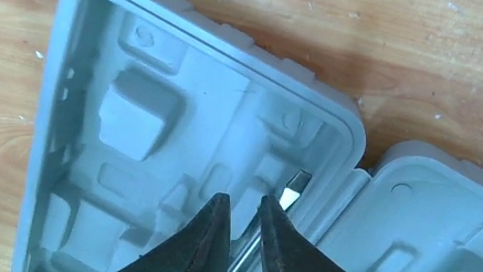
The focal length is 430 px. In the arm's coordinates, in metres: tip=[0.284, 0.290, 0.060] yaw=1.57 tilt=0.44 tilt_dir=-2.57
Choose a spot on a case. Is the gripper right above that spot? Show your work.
Case: pixel (167, 113)
Where the gripper would land: (270, 152)
Gap right in the picture ~ -0.041 m
Gap up in the picture ~ 0.017 m
Picture right, in the arm's axes = (cos(yaw), sin(yaw)) = (cos(1.57), sin(1.57)) = (0.001, 1.000)
Picture up, in the arm's axes = (-sin(yaw), cos(yaw)) = (-1.000, 0.001)
Move = gap right * picture right + gap up * picture up = -0.041 * (0.001, 1.000) + 0.017 * (-1.000, 0.001) = (-0.017, -0.041) m
New position = tip + move = (0.284, 0.290) + (-0.017, -0.041) = (0.267, 0.249) m
Distance to move = sqrt((-0.017)**2 + (-0.041)**2) = 0.044 m
Lined up (within 0.02 m)? 0.044 >= 0.02, so no
